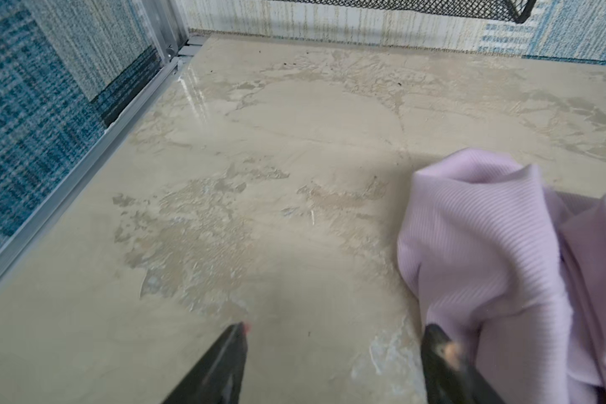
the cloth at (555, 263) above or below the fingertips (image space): above
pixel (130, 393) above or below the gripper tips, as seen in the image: below
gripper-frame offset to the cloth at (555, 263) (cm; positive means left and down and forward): -8.7, -1.2, 2.1
